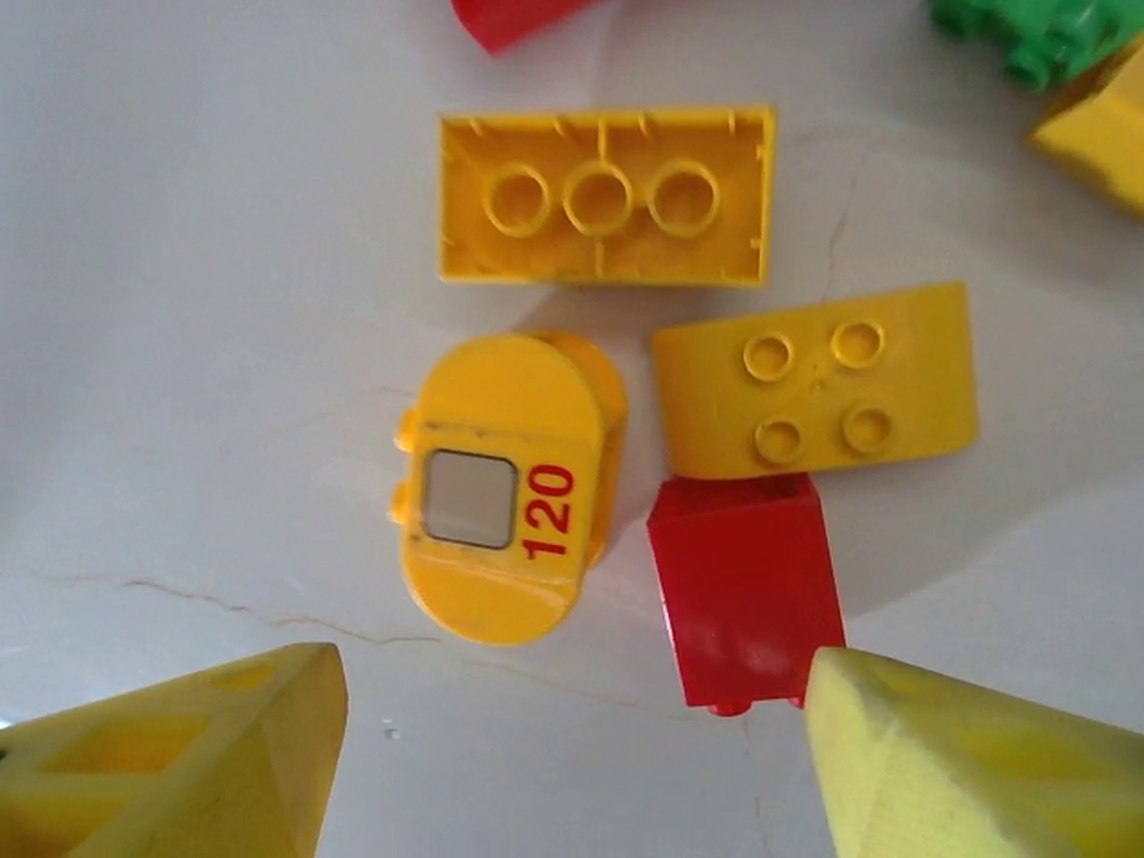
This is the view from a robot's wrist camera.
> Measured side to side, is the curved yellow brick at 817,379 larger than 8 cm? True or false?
False.
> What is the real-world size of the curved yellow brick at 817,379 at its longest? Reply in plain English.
Measured along its longest side, the curved yellow brick at 817,379 is about 6 cm.
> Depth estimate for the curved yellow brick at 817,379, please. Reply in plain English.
Relative to the camera, the curved yellow brick at 817,379 sits at a depth of 13 cm.
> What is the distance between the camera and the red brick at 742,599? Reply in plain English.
The photo places the red brick at 742,599 at a depth of 13 cm.
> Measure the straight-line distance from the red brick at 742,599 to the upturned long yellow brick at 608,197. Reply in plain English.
As the crow flies, the red brick at 742,599 to the upturned long yellow brick at 608,197 is 8 cm.
